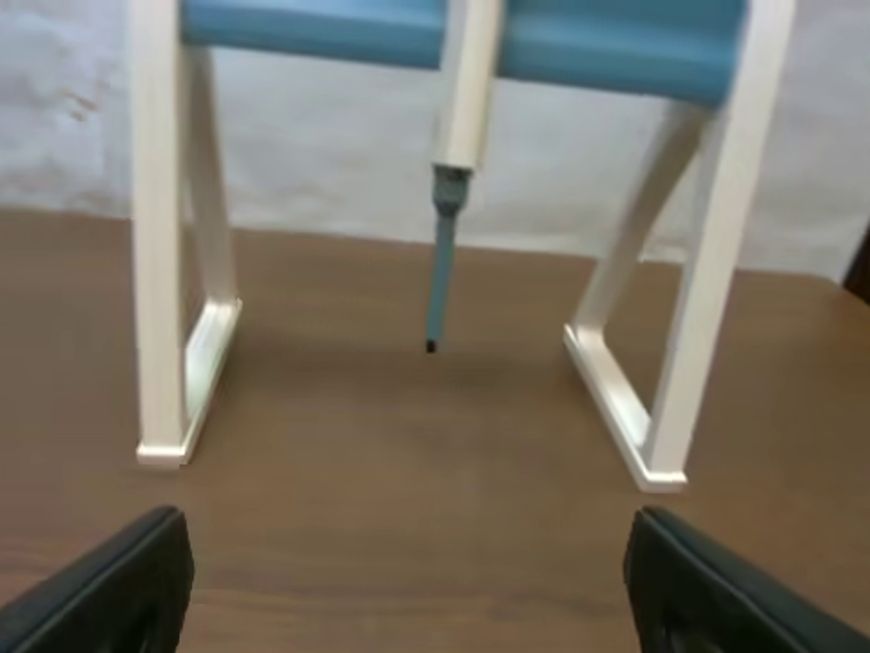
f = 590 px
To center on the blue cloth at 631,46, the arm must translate right.
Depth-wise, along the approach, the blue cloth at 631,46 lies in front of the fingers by 9 inches.
